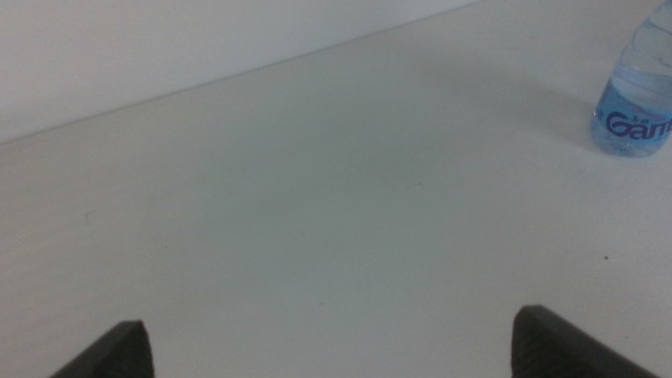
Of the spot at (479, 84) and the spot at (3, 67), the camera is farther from the spot at (479, 84).
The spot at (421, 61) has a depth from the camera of 63.5 centimeters.
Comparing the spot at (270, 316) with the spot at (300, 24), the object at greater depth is the spot at (300, 24).
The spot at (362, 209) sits 49.3 centimeters from the camera.
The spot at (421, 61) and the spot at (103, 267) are 38.1 centimeters apart.
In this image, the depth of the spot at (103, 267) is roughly 45.0 centimeters.
